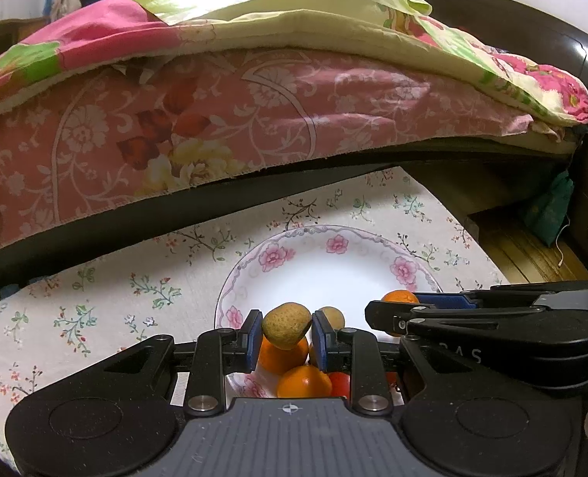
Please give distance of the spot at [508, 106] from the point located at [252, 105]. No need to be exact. Just about 50 cm.
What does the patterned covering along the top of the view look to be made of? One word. Fabric
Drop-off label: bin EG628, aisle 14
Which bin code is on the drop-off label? EG628
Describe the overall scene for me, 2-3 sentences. A white plate with pink flowers on its rim sits on a pale floral cloth, holding several small round items in orange, red and tan. Black gripper parts reach in from the bottom and right and hide part of the plate. Behind it is a dark horizontal bar with pink and yellow floral fabric above.
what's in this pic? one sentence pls A black gripper is positioned over a flower-rimmed plate of small round, fruit-like items on a floral-patterned cloth.
